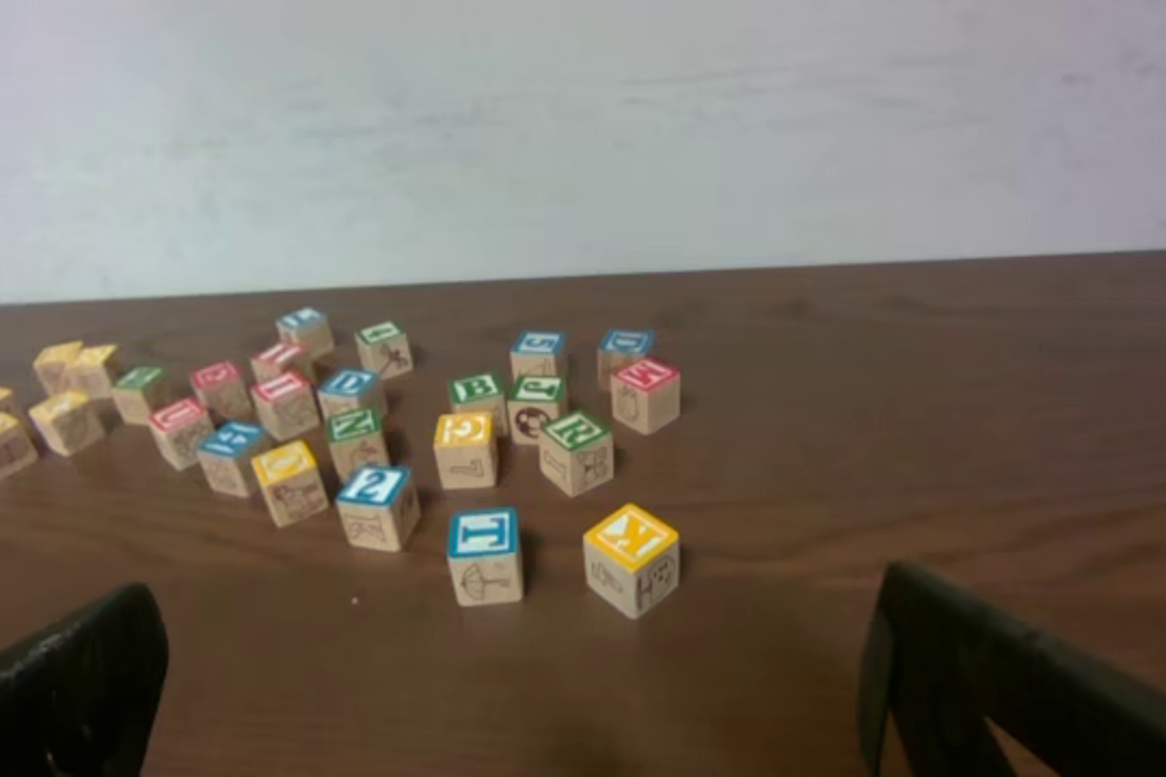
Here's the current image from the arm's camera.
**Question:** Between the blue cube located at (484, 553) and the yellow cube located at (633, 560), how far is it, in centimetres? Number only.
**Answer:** 6.2

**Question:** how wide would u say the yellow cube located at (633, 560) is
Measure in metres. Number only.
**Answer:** 0.045

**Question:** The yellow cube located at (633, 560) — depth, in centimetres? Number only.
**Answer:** 28.6

